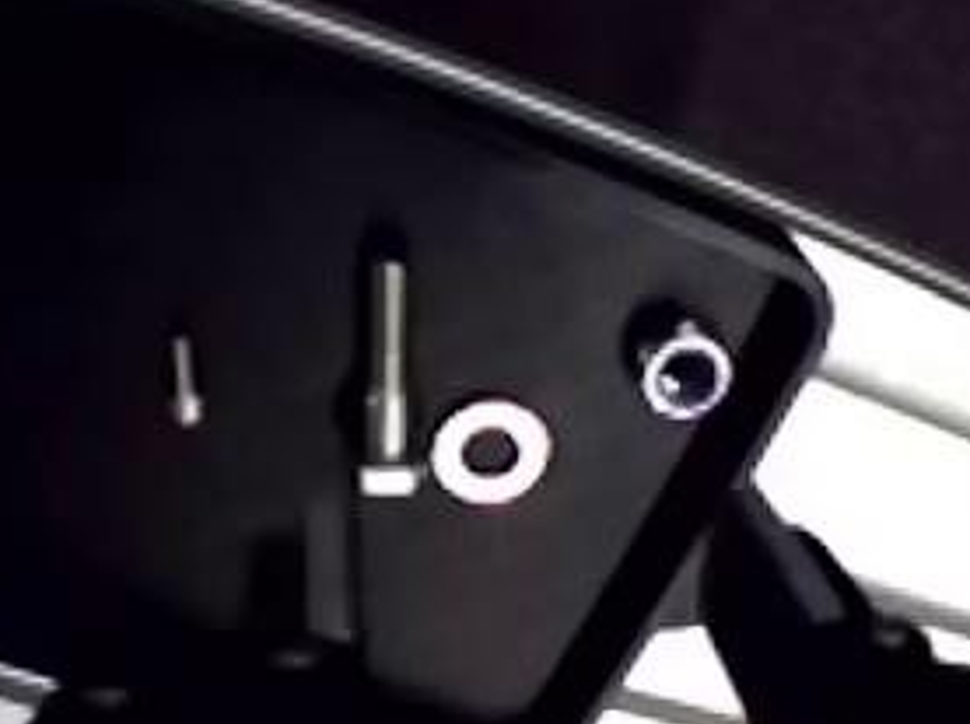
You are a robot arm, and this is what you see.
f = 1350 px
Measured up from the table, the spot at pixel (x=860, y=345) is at 0.0 centimeters.
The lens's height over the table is 24.8 centimeters.
